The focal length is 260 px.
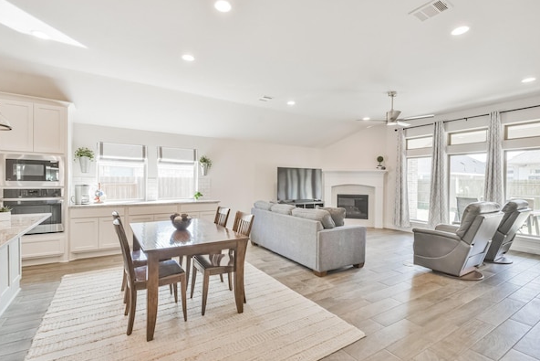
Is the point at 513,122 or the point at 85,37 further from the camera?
the point at 513,122

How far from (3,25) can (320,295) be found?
4.54 metres

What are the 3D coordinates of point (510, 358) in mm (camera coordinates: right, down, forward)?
(1876, 1390, 2072)

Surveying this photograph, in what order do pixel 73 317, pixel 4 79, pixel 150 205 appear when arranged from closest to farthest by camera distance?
1. pixel 73 317
2. pixel 4 79
3. pixel 150 205

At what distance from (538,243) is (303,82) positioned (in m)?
5.34

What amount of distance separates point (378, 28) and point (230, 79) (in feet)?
7.30

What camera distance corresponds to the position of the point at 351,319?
259cm

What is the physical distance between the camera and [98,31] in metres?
2.68

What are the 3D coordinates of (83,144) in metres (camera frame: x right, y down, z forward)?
(-3.67, -0.70, 4.99)

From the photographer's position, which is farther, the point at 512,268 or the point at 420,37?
the point at 512,268

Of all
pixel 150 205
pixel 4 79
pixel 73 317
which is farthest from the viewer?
pixel 150 205

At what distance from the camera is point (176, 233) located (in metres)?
2.83

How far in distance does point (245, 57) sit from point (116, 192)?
3.99 metres

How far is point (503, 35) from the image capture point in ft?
9.35

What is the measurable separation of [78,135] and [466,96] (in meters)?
7.51

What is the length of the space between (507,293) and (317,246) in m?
2.32

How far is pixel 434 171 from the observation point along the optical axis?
6.29 m

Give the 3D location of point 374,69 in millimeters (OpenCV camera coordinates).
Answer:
(1493, -1584, 3728)

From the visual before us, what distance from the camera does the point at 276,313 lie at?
2.66 metres

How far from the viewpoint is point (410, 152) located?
699 centimetres

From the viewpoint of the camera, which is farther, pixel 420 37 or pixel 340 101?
pixel 340 101

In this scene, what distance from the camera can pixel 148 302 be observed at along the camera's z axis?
2167mm

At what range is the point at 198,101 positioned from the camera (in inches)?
199
